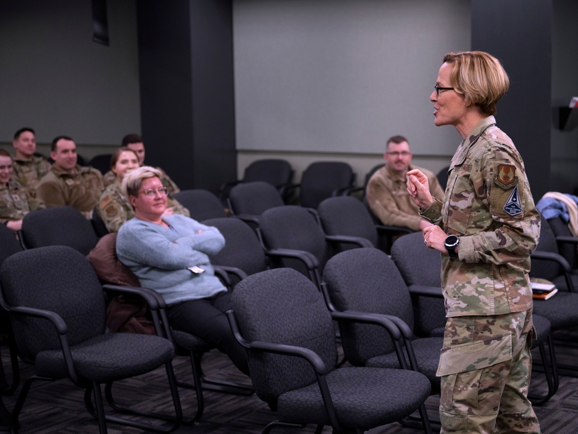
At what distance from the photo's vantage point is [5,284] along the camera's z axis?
10.4 feet

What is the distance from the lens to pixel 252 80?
7667 mm

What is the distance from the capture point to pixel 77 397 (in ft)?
12.6

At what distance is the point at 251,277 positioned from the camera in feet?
9.32

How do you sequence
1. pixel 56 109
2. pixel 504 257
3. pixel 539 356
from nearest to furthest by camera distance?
pixel 504 257, pixel 539 356, pixel 56 109

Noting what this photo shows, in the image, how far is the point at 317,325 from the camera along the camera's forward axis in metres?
2.90

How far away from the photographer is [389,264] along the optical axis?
3377mm

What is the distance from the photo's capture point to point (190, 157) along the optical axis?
719cm

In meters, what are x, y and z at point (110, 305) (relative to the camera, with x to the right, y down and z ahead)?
(-0.84, 0.42, 3.65)

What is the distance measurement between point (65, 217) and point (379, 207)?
2.11 metres

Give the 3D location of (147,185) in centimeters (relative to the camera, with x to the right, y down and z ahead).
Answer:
(-67, -15, 369)

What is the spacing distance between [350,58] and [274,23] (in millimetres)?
890

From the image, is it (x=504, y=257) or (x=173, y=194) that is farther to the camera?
(x=173, y=194)

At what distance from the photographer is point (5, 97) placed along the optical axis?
9394mm

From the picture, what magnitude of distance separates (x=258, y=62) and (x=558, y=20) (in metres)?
2.98

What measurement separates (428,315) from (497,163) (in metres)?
1.41

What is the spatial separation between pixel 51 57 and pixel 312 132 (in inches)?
137

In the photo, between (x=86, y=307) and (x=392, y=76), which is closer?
(x=86, y=307)

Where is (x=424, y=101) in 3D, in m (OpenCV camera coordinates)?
(1.19, -1.01, 6.82)

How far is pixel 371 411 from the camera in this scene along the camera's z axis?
98.6 inches

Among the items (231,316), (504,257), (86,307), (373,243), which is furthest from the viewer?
(373,243)

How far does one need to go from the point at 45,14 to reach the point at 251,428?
6.87 meters

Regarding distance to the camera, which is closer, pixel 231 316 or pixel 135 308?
pixel 231 316
